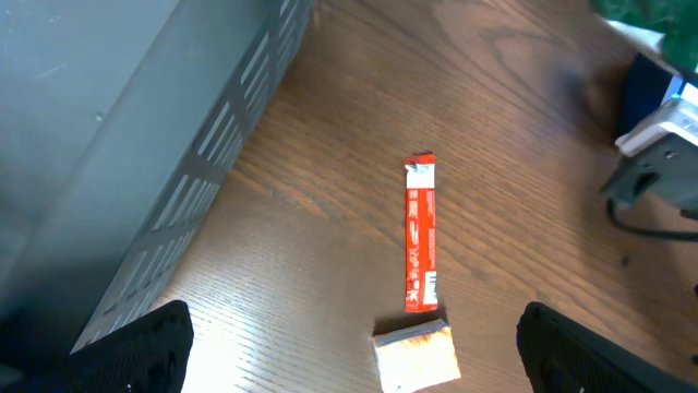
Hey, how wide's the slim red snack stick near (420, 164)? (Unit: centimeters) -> 2.8 centimeters
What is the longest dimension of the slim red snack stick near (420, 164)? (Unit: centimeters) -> 15.7 centimeters
